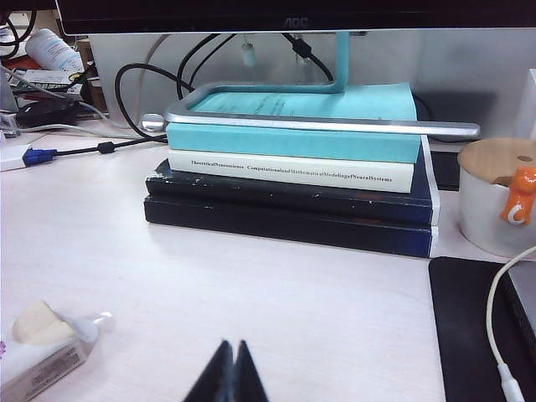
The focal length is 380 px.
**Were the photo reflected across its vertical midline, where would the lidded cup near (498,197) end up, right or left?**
left

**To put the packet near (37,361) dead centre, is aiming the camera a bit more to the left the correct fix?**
yes

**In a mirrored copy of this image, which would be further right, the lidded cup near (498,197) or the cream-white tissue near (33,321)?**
the cream-white tissue

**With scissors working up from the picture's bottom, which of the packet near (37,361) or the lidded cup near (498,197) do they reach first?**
the packet

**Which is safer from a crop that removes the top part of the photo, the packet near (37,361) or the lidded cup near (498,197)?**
the packet

